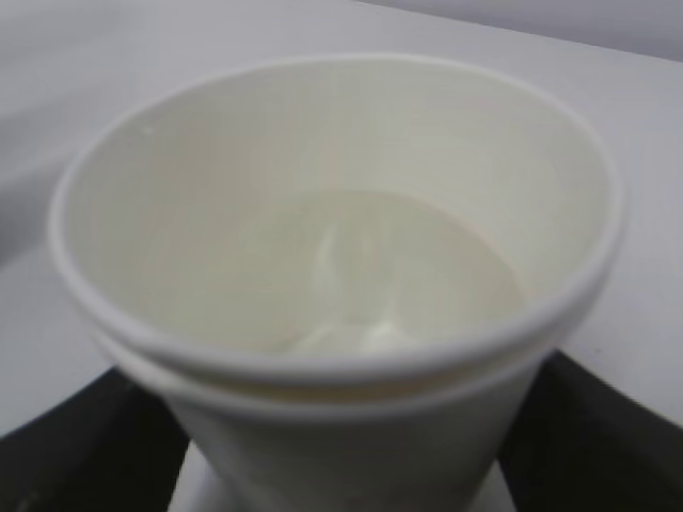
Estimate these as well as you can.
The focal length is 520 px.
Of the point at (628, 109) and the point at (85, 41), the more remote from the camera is the point at (85, 41).
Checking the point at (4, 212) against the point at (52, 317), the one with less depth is the point at (52, 317).
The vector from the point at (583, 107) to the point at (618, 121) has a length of 20 mm.
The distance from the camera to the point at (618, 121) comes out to 257 mm.
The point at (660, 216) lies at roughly 200 mm from the camera.
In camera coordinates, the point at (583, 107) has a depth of 270 mm.
